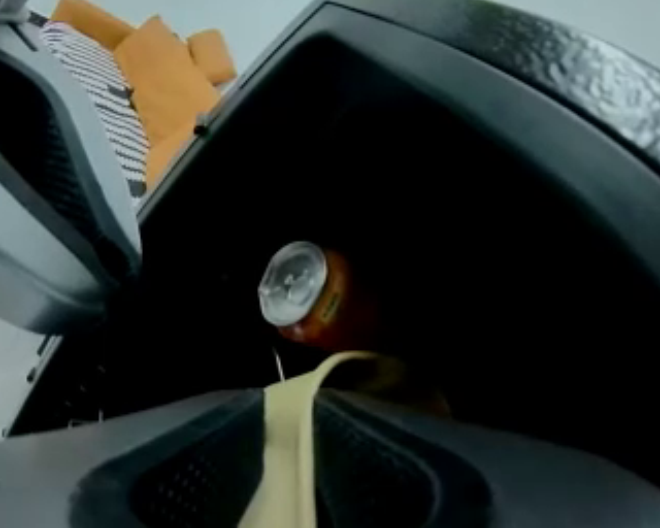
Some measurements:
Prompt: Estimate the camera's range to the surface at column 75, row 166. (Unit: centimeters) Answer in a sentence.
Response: The surface at column 75, row 166 has a depth from the camera of 7.2 centimeters.

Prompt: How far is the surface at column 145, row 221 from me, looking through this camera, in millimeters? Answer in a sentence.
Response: Looking through the camera, the surface at column 145, row 221 is about 164 millimeters away.

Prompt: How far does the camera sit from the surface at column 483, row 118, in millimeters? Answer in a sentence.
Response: The range from the camera to the surface at column 483, row 118 is 56 millimeters.

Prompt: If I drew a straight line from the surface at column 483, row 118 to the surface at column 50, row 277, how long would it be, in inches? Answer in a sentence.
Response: distance from the surface at column 483, row 118 to the surface at column 50, row 277 is roughly 3.9 inches

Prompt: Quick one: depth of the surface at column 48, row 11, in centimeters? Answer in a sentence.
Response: The surface at column 48, row 11 lies at roughly 113.8 centimeters from the camera.

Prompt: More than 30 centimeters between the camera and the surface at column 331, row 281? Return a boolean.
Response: False

